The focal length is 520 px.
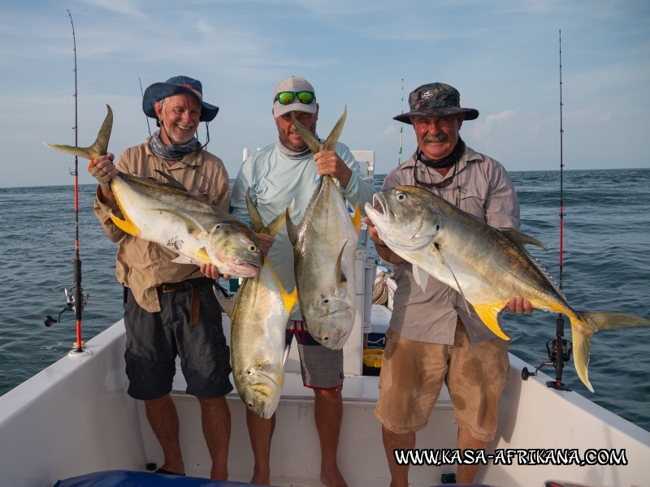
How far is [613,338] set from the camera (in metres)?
8.02

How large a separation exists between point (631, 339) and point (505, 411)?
18.6 ft

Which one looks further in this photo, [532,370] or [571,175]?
[571,175]

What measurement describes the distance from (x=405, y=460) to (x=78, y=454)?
1.81m

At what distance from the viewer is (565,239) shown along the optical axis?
16.1m

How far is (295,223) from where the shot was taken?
10.1 ft

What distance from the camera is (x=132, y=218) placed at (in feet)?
8.70

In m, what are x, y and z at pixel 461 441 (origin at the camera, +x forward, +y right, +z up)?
(3.01, 0.78, -1.14)

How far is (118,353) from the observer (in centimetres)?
346

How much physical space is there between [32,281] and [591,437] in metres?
13.1

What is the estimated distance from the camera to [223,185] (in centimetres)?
315

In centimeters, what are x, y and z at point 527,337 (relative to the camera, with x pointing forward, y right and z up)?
(840, 325, -151)

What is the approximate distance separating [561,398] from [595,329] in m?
0.68

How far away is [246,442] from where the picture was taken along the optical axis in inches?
143

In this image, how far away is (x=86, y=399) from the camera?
299cm

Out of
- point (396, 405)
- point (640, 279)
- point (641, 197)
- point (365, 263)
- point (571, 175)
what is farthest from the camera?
point (571, 175)

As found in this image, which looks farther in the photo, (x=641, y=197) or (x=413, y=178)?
(x=641, y=197)

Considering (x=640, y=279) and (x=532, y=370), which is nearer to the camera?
(x=532, y=370)

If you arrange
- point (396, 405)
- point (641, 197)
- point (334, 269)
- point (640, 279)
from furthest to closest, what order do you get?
point (641, 197), point (640, 279), point (396, 405), point (334, 269)

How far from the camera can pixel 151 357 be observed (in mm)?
3100

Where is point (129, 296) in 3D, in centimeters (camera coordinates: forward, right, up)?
(314, -117, -32)

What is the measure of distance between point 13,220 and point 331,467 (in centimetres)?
2786

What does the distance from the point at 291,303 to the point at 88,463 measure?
1496mm
